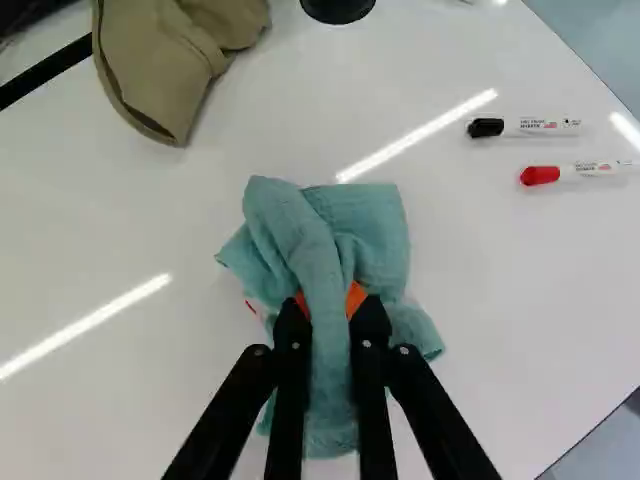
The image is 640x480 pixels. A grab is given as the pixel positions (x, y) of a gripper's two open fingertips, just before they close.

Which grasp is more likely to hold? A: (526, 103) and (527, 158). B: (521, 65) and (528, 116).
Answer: A

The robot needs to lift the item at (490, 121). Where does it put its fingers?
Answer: [[522, 111], [530, 146]]

